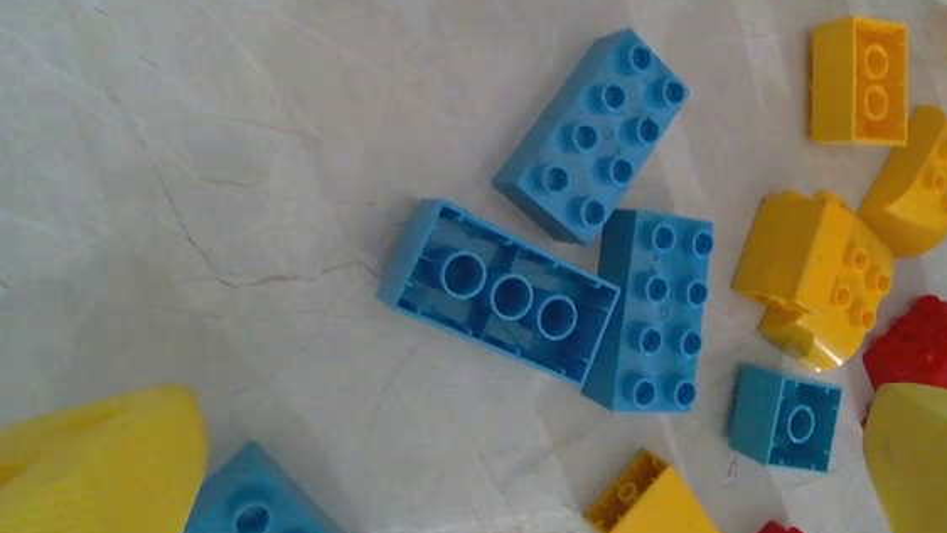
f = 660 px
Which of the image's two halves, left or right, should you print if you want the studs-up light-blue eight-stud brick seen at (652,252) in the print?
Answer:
right
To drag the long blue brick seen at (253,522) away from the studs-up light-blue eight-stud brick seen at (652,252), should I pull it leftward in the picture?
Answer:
yes
